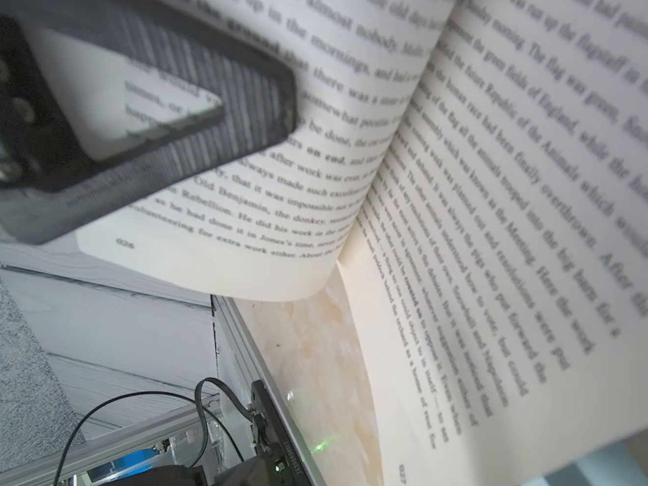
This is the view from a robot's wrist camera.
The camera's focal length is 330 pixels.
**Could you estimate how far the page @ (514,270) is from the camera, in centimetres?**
about 9.1 centimetres

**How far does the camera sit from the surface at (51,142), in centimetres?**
about 8.5 centimetres

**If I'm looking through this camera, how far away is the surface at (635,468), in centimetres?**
about 7.1 centimetres

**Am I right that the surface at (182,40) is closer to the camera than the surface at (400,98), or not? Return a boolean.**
true

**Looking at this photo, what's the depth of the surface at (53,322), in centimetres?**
about 46.0 centimetres

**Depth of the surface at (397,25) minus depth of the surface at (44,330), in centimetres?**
about -38.4 centimetres

